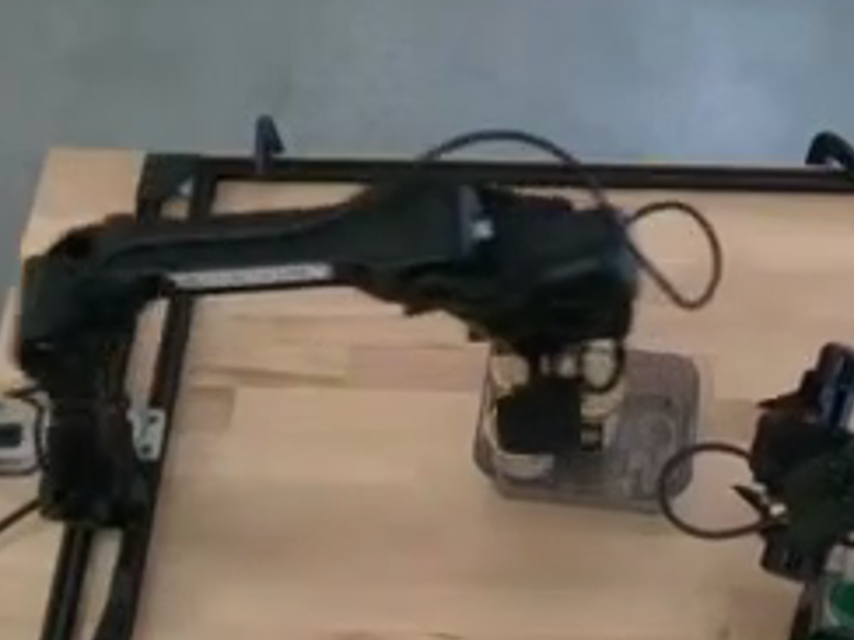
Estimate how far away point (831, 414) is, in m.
0.852
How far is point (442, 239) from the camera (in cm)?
65.7
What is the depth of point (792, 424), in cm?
79.3
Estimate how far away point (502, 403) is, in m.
0.812
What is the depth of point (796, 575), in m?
0.830
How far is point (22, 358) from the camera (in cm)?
69.5
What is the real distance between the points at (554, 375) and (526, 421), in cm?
4.1
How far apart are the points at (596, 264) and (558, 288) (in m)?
0.030
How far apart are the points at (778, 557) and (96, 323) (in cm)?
49.5
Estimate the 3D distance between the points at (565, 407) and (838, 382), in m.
0.209
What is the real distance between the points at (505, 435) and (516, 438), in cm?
0.9
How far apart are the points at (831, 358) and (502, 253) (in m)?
0.289
